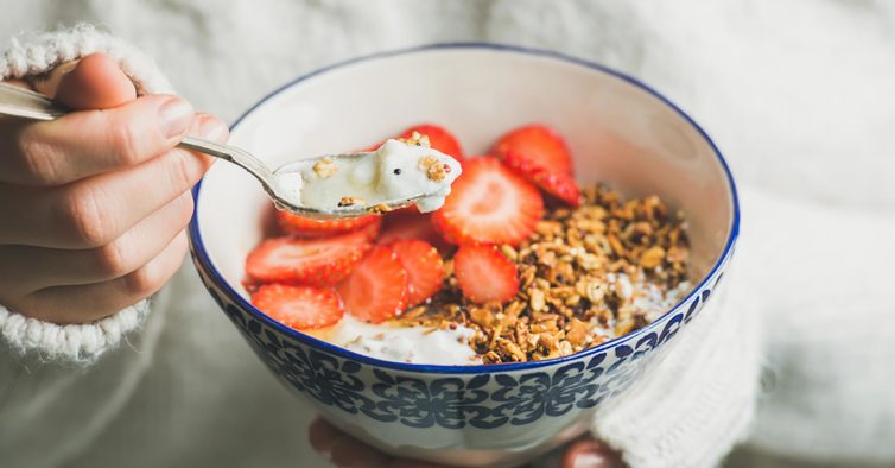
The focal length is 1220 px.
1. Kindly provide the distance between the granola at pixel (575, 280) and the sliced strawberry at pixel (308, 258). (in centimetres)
8.1
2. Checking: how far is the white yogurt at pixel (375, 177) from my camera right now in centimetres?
33.0
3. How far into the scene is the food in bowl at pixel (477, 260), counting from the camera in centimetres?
36.1
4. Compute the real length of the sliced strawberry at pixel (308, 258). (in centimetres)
3.8
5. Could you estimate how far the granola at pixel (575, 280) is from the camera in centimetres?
36.5
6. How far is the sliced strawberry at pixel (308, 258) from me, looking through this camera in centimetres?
37.0
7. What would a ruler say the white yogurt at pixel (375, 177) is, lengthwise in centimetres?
4.9
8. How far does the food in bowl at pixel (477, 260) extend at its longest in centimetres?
13.4
